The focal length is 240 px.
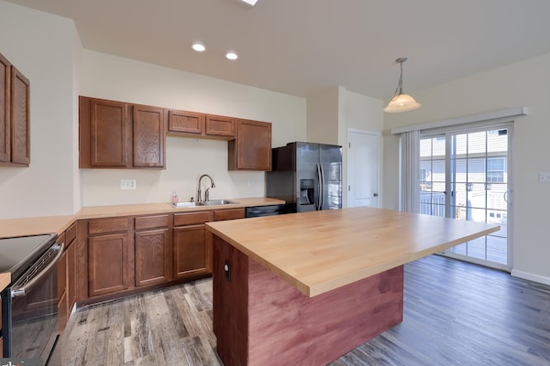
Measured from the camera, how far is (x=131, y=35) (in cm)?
250

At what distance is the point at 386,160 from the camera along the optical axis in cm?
467

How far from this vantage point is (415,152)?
4.14 m

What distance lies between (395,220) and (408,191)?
2.60 metres

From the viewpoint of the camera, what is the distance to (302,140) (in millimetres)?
4527

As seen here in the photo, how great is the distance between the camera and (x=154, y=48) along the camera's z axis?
9.02 feet

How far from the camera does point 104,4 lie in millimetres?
2052

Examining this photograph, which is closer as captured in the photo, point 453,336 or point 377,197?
point 453,336

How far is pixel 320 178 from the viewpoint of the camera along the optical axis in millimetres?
3620

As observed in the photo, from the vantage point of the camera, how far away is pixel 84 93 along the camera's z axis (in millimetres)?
2767

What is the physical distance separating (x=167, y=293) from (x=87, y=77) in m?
2.70

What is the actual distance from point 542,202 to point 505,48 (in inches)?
75.6

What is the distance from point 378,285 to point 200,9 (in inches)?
112

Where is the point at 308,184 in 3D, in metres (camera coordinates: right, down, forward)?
(0.50, 0.02, 3.58)

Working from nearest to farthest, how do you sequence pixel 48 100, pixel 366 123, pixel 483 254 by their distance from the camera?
pixel 48 100
pixel 483 254
pixel 366 123

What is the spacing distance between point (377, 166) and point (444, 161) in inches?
41.9

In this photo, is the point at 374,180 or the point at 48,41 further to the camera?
the point at 374,180

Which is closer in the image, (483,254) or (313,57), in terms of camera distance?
(313,57)

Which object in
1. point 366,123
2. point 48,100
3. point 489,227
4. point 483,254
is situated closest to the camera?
point 489,227

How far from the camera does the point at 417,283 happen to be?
2928mm

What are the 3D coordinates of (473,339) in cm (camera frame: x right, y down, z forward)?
(158, 125, 191)

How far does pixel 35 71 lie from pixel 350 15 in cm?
293

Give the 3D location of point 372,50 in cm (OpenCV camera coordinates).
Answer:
(116, -157, 283)
